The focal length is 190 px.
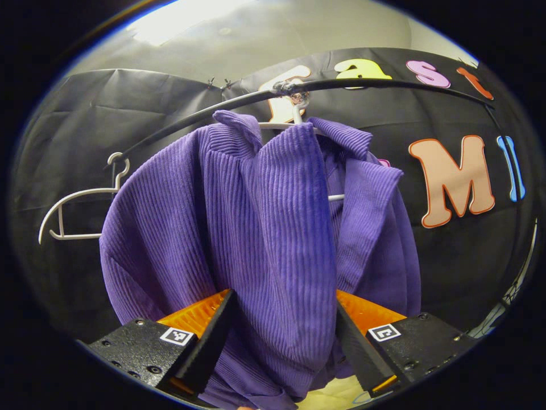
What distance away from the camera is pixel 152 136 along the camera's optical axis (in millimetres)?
234

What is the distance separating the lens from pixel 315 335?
3.05 inches

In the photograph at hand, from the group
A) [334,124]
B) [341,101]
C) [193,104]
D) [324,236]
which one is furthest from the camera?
[193,104]

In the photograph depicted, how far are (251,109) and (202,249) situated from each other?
895mm

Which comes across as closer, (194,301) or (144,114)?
(194,301)

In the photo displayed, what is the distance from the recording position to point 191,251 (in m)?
0.11

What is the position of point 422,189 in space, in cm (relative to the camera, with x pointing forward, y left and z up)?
(37.5, -40.9, 5.2)

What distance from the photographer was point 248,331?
0.11 meters

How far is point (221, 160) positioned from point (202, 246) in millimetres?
67

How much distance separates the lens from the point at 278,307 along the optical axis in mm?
97

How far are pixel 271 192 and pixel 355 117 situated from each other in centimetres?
58.6

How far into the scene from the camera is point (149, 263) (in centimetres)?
11.3

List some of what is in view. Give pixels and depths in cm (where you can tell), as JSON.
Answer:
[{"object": "black rail", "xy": [368, 84], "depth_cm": 17.1}, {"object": "empty white hanger", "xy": [78, 210]}, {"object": "purple ribbed shirt", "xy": [255, 228], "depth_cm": 11.3}]

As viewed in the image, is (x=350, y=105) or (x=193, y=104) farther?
(x=193, y=104)

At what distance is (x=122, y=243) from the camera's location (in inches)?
3.96

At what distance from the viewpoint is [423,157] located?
0.35 meters

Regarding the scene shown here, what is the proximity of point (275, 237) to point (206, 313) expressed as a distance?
0.07 meters

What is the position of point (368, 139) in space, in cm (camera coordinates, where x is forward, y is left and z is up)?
(13.8, -8.6, 6.7)
